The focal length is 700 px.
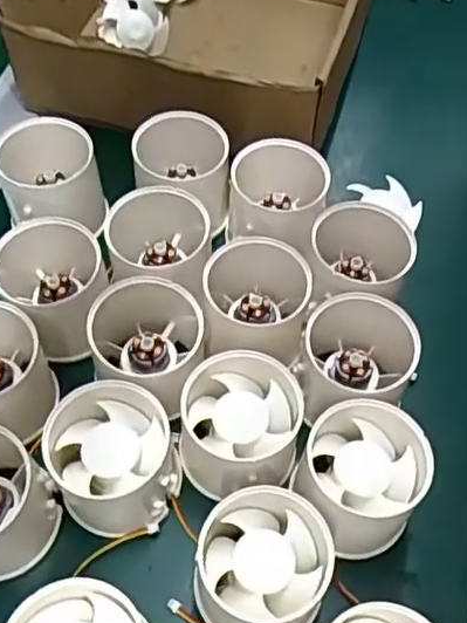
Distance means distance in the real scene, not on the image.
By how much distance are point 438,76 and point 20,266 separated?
0.352 metres

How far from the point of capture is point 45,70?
42.3cm

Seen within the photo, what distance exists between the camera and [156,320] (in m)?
0.353

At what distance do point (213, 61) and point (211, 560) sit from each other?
356mm

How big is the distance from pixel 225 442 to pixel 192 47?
315 mm

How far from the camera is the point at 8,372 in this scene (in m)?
0.325

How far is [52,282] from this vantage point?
1.125ft

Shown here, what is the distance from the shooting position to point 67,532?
0.306m

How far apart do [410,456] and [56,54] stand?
29.6 cm

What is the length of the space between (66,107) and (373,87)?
23.1cm

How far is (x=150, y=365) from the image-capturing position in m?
0.326

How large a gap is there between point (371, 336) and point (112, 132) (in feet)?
0.716

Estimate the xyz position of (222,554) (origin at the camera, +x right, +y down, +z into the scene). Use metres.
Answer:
(-0.004, 0.098, 0.276)

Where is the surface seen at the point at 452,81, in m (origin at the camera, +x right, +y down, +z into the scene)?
(0.166, -0.173, 0.536)

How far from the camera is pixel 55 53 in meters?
0.407

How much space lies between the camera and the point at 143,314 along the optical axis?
0.351m

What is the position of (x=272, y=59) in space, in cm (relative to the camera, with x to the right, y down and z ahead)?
(2.7, -17.7, 50.2)

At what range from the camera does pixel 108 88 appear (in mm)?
419
